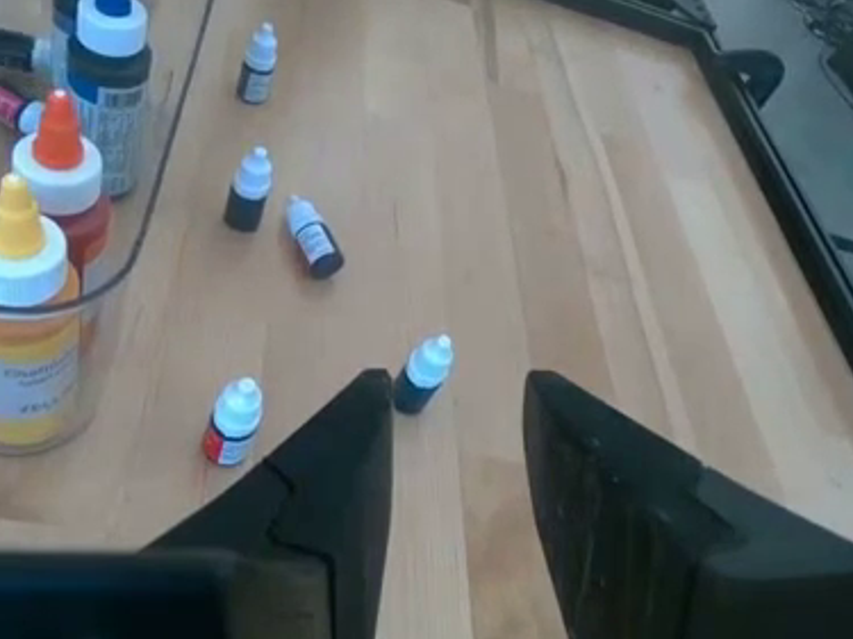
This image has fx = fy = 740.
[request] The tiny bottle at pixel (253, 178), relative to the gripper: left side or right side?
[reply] left
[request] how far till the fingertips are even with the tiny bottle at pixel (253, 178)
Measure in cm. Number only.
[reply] 25.8
